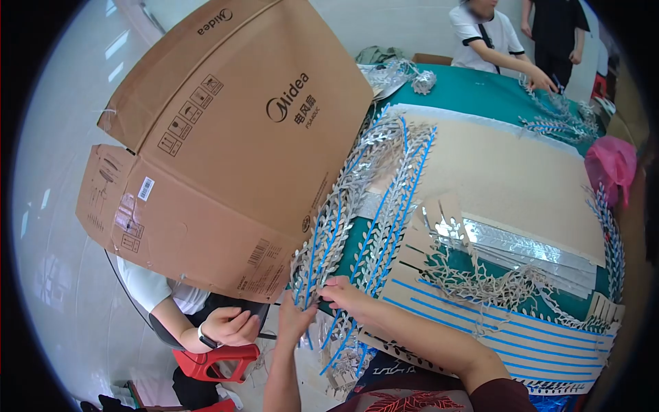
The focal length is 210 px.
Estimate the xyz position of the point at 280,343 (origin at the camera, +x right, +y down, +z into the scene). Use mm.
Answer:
(-111, 273, 362)

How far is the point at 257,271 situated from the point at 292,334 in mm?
170

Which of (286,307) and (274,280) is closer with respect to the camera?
(286,307)

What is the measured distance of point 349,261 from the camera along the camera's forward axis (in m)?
0.52

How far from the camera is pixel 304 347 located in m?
0.94

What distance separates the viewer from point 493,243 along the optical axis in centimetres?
37.8

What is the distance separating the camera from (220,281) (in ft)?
1.31

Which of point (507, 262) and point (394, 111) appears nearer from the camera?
point (507, 262)

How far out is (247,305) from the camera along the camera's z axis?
0.72 metres

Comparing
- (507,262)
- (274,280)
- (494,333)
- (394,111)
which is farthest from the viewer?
(394,111)

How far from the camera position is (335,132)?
21.37 inches

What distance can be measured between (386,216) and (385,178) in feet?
0.40

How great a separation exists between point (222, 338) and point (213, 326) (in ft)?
0.09

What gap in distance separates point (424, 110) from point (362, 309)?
2.196 feet

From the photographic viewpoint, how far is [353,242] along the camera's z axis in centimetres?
53.7

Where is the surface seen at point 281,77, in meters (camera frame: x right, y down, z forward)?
(-0.116, -0.294, 0.389)

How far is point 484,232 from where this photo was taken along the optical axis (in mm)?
401

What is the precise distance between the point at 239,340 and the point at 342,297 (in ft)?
0.68

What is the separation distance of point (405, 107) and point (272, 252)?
2.238ft

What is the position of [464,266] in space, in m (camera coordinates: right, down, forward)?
(0.298, 0.129, 0.406)

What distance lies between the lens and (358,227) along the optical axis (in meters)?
0.56

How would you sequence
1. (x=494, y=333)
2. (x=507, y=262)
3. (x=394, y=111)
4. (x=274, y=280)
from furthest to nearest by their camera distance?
(x=394, y=111), (x=274, y=280), (x=507, y=262), (x=494, y=333)
